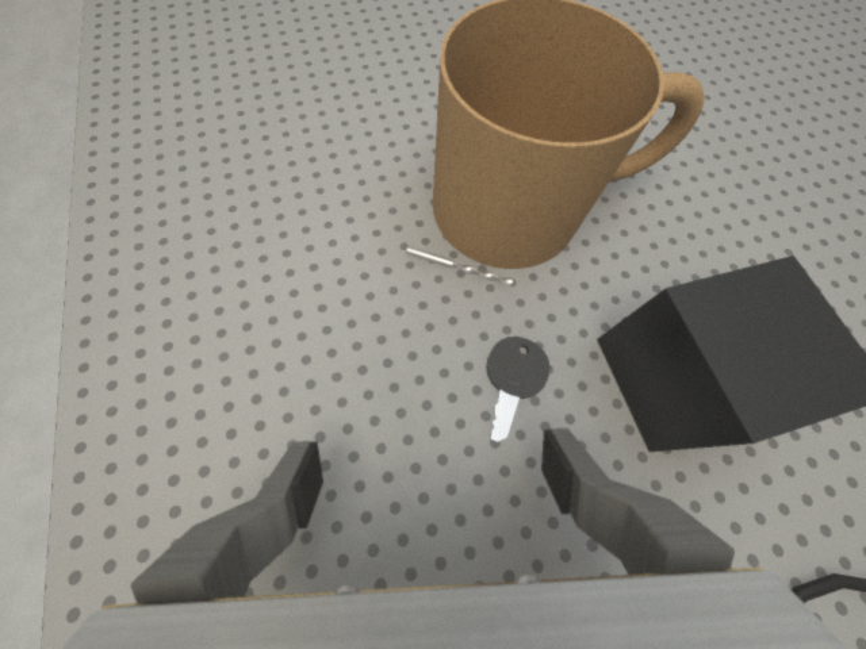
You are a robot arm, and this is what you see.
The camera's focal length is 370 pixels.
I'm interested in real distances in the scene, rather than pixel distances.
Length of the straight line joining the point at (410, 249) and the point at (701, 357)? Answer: 0.124 meters
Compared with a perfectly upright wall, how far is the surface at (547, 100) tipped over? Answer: 0 deg
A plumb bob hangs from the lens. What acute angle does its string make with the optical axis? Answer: 22 deg
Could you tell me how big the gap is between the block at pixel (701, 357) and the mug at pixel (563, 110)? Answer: 0.045 meters
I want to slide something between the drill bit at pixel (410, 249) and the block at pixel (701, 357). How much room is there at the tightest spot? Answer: 0.046 meters
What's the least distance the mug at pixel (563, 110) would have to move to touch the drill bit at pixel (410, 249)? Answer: 0.004 meters
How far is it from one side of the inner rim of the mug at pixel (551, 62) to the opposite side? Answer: 0.075 meters
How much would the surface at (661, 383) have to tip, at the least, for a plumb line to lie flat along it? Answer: 0 deg
